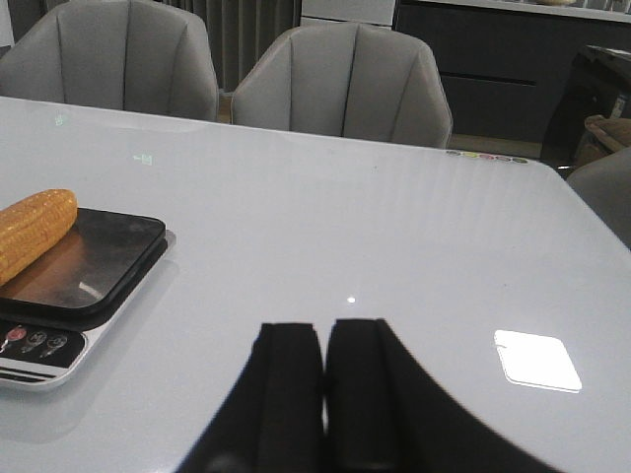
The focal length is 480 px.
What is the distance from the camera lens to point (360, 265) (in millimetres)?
499

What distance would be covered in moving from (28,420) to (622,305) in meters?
0.513

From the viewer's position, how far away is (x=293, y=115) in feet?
3.714

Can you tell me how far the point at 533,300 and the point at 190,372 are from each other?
0.328m

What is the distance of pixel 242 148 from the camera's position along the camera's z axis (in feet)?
2.576

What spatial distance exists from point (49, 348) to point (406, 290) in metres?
0.301

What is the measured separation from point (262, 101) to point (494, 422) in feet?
2.917

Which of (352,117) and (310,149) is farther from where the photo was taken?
(352,117)

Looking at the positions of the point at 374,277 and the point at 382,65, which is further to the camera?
the point at 382,65

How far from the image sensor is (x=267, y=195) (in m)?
0.630

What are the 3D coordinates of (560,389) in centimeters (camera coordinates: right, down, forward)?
(18.7, 12.4, 37.0)

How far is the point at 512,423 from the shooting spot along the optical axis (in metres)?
0.336

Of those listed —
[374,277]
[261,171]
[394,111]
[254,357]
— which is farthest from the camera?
[394,111]

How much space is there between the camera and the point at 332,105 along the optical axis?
1.140m

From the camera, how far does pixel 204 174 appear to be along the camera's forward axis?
67.1 cm

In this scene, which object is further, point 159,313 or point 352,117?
point 352,117

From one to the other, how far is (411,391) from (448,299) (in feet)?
1.298

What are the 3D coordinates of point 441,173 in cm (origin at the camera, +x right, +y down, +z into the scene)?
(20.2, -8.1, 76.5)

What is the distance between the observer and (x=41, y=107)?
87.1cm

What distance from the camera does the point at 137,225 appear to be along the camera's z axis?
1.464 feet

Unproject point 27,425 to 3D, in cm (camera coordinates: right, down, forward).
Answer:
(-17.4, 12.2, 29.7)

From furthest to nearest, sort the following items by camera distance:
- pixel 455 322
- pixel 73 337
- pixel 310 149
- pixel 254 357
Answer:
pixel 310 149 → pixel 455 322 → pixel 73 337 → pixel 254 357

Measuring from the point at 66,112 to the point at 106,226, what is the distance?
0.520 m
